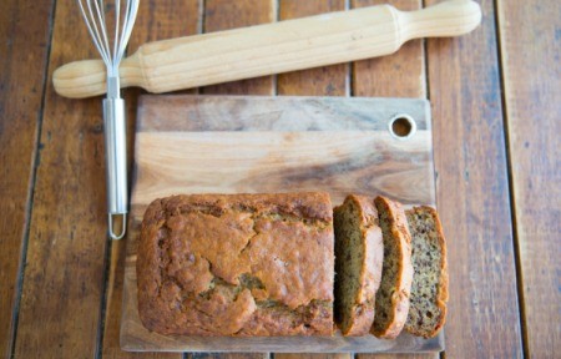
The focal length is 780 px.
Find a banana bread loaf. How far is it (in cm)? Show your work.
Location: (237, 266)
Edge pixels: (137, 268), (332, 261)
Span in the image = √((332 − 137)² + (268 − 261)²) = 195 px
True span ≈ 15.6 cm
Distance = focal length × true span ÷ span in the image = 780 × 15.6 ÷ 195 = 62.4 cm
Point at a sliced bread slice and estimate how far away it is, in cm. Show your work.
Location: (393, 271)
Edge pixels: (392, 338), (395, 201)
Span in the image = √((395 − 392)² + (338 − 201)²) = 137 px
True span ≈ 11.2 cm
Distance = focal length × true span ÷ span in the image = 780 × 11.2 ÷ 137 = 63.8 cm
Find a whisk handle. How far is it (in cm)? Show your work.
Location: (116, 162)
Edge pixels: (114, 99), (117, 238)
Span in the image = √((117 − 114)² + (238 − 99)²) = 139 px
True span ≈ 12.8 cm
Distance = focal length × true span ÷ span in the image = 780 × 12.8 ÷ 139 = 71.8 cm
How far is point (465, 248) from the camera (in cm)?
73.6
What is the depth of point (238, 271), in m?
0.617
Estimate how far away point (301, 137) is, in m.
0.737
